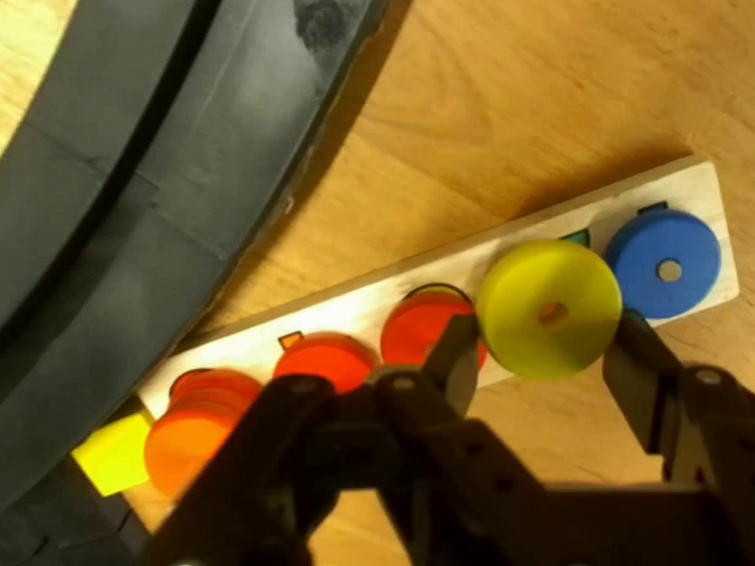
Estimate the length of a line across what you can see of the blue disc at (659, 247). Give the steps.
True size ≈ 3.9 cm
Endpoints: (642, 208), (689, 312)
Size in the image = √((689 - 642)² + (312 - 208)²) = 114 px
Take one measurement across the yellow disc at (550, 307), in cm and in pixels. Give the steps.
True size ≈ 3.6 cm
Endpoints: (480, 329), (619, 286)
Size in the image = √((619 - 480)² + (329 - 286)²) = 145 px
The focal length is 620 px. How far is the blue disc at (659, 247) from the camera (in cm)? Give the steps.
Depth = focal length · true size / size in the image = 620 · 3.9 / 114 = 21.2 cm
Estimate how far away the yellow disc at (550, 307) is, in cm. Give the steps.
Depth = focal length · true size / size in the image = 620 · 3.6 / 145 = 15.4 cm
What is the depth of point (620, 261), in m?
0.200
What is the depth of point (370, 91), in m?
0.200
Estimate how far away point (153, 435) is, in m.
0.198
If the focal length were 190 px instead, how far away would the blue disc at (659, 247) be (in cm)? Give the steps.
Depth = focal length · true size / size in the image = 190 · 3.9 / 114 = 6.5 cm
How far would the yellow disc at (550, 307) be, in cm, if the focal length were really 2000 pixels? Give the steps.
Depth = focal length · true size / size in the image = 2000 · 3.6 / 145 = 49.7 cm
